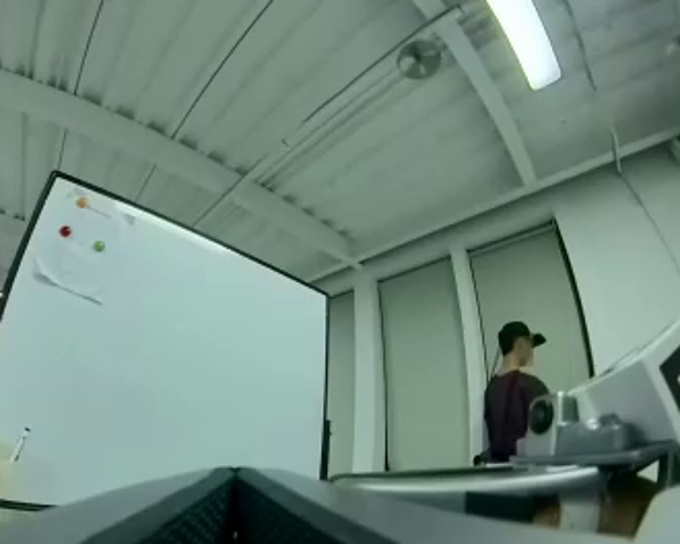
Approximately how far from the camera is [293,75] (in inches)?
59.99

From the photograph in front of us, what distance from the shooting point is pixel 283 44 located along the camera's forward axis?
1366 millimetres

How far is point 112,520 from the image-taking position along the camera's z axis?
0.150 feet

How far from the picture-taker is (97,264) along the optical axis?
1.998 ft

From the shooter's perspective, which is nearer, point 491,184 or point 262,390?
point 262,390

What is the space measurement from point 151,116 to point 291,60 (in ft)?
2.891

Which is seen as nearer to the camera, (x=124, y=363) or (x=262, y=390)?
(x=124, y=363)

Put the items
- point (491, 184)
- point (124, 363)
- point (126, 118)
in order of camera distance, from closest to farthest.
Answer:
1. point (124, 363)
2. point (126, 118)
3. point (491, 184)

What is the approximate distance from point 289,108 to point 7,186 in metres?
2.430

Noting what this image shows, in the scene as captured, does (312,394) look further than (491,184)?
No

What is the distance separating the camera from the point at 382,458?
2.290 m

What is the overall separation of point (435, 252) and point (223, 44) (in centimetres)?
209.1

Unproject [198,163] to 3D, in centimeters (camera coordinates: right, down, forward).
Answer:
(-86.9, -73.4, 185.0)

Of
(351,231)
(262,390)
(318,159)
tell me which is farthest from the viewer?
(351,231)

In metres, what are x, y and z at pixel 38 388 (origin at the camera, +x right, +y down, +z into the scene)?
(-0.612, 0.231, 0.410)

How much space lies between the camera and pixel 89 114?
52.89 inches

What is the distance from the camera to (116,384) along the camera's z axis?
0.557 metres

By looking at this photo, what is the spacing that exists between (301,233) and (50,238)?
1967mm

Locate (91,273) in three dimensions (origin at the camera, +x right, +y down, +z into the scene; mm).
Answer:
(-586, -17, 591)

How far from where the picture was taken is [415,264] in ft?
9.113

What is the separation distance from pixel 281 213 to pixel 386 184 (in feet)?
2.586

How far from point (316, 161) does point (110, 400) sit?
189.9 cm

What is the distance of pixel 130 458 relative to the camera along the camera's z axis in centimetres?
51.9
